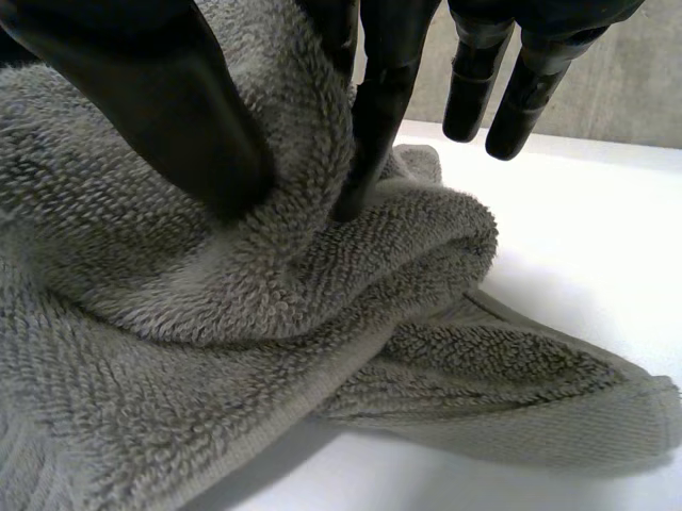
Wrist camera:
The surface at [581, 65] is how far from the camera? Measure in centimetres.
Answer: 55 centimetres
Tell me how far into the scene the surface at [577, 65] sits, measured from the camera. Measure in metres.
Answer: 0.55 metres
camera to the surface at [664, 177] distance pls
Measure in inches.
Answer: 15 inches
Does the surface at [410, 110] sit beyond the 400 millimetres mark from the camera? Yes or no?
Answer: Yes
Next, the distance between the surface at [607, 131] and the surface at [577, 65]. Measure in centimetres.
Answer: 10 centimetres
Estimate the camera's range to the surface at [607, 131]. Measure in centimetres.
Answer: 55 centimetres
